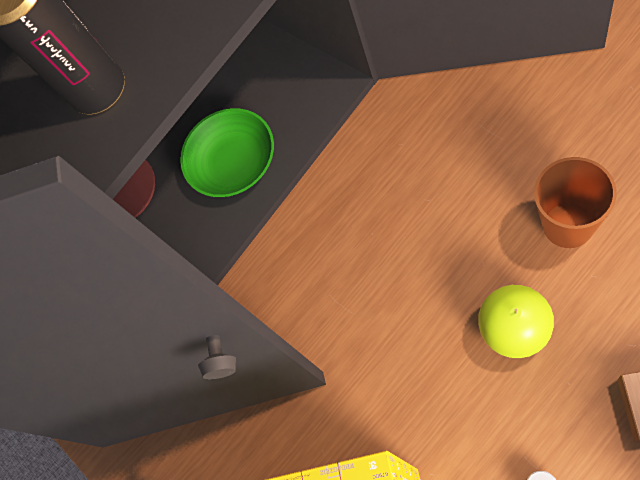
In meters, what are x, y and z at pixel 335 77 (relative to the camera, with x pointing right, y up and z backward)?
(0.018, 0.193, -0.893)

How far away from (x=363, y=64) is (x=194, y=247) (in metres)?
0.286

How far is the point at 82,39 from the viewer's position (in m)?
0.578

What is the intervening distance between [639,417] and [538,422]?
0.300 feet

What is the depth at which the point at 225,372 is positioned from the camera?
21.36 inches

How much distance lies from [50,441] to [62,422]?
116.9 centimetres

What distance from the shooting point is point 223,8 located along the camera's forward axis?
65.0 cm

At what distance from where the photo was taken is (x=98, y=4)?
2.249ft

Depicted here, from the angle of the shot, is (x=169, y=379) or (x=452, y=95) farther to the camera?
(x=452, y=95)

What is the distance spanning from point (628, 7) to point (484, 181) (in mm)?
264

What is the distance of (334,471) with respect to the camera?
1.805 feet

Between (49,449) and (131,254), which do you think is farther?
(49,449)

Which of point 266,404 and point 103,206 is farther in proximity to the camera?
point 266,404

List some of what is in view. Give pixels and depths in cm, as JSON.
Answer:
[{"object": "cup", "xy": [573, 200], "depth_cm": 77.7}]

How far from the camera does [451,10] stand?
0.774 metres

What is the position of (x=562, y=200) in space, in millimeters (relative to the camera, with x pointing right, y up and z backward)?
(251, 41, -779)

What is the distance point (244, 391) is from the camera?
726 mm

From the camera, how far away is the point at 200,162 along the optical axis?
2.907 ft
